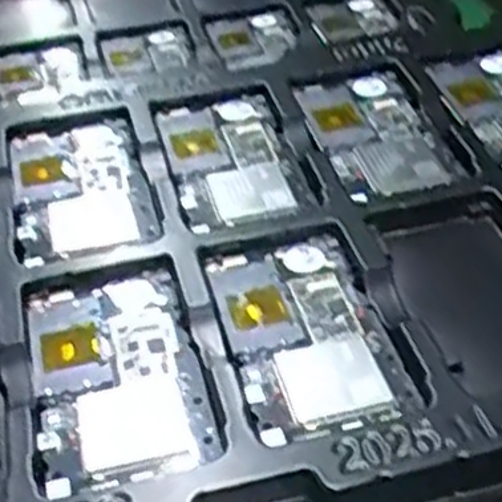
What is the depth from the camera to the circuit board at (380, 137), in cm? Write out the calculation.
Edges: (294, 89), (467, 176)
True size across the view ≈ 11.0 cm
Size in pixels = √((467 - 294)² + (176 - 89)²) = 194 px
Focal length ≈ 930 px
Distance from the camera = focal length · true size / size in pixels = 930 · 11.0 / 194 = 52.7 cm
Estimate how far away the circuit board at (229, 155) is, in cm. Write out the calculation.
Edges: (216, 98), (244, 223)
True size across the view ≈ 7.1 cm
Size in pixels = √((244 - 216)² + (223 - 98)²) = 128 px
Distance from the camera = focal length · true size / size in pixels = 930 · 7.1 / 128 = 51.6 cm
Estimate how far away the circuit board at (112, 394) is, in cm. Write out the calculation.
Edges: (86, 274), (132, 483)
True size across the view ≈ 9.1 cm
Size in pixels = √((132 - 86)² + (483 - 274)²) = 214 px
Distance from the camera = focal length · true size / size in pixels = 930 · 9.1 / 214 = 39.5 cm
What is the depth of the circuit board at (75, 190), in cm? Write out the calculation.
Edges: (14, 219), (152, 190)
True size across the view ≈ 7.6 cm
Size in pixels = √((152 - 14)² + (219 - 190)²) = 141 px
Distance from the camera = focal length · true size / size in pixels = 930 · 7.6 / 141 = 50.1 cm
